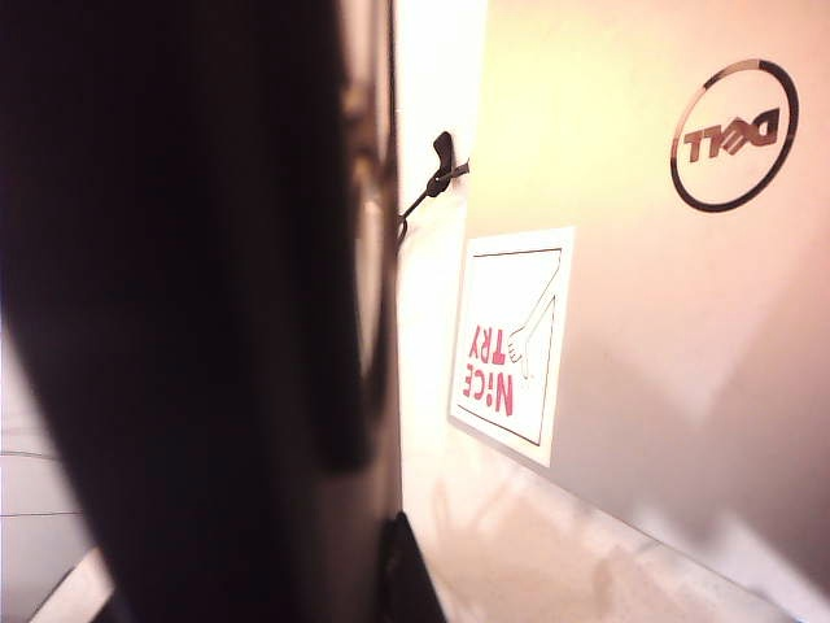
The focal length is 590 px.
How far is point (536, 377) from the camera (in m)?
0.23
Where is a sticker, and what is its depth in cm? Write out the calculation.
Location: (516, 273)
Opposite edges: (498, 440), (521, 234)
Span in the image = √((521 - 498)² + (440 - 234)²) = 207 px
Real span ≈ 9.0 cm
Depth = focal length · real span / span in the image = 590 · 9.0 / 207 = 25.7 cm
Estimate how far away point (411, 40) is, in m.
0.49
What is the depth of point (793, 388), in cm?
13.7
